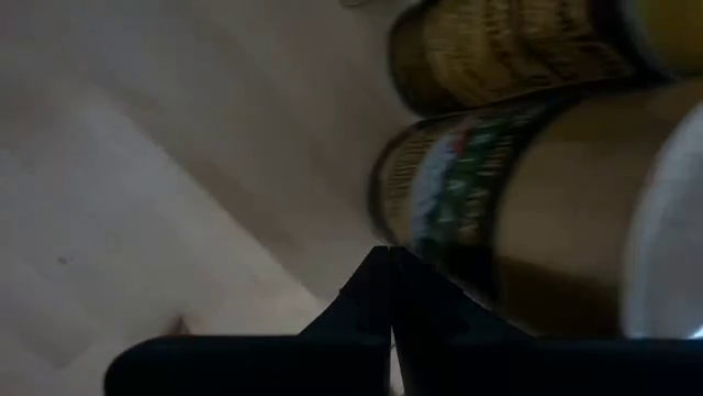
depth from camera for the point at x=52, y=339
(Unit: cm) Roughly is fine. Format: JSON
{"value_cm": 25}
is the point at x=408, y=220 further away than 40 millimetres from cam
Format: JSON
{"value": true}
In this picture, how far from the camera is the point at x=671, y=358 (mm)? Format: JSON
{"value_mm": 35}
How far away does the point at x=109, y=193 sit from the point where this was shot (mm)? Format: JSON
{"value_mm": 248}
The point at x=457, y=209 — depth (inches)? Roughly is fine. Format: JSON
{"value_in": 3}
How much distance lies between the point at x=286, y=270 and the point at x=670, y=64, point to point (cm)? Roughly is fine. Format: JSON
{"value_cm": 13}
